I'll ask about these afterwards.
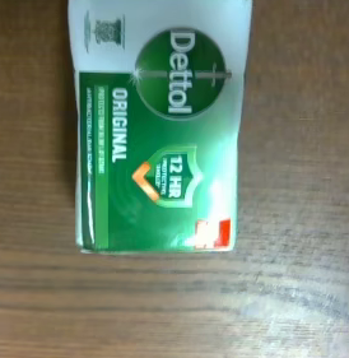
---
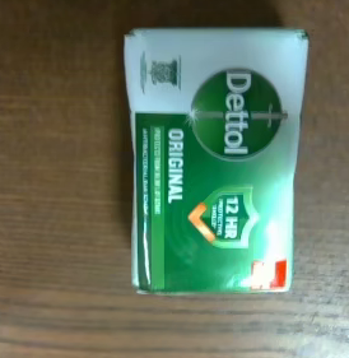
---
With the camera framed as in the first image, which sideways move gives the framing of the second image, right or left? left
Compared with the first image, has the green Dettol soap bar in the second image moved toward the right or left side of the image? right
